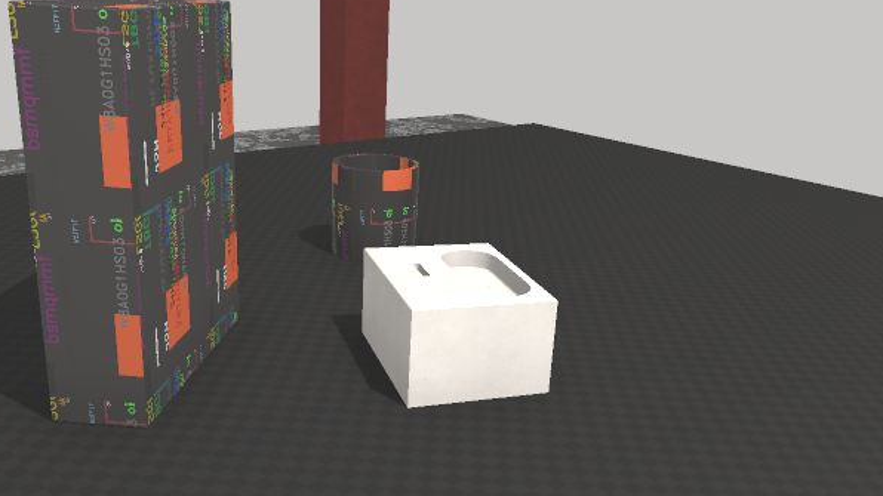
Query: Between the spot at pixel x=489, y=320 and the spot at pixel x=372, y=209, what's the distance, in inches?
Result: 9.7
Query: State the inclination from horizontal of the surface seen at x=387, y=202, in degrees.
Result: 89
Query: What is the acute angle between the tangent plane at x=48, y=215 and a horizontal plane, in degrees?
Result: 90
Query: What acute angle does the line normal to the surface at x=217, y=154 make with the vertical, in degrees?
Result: 90
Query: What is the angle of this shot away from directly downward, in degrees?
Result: 73
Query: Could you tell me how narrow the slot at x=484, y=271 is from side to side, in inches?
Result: 1.5
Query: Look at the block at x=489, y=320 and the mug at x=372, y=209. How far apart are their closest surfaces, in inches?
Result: 5.2
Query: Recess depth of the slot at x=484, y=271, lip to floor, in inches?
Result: 0.4
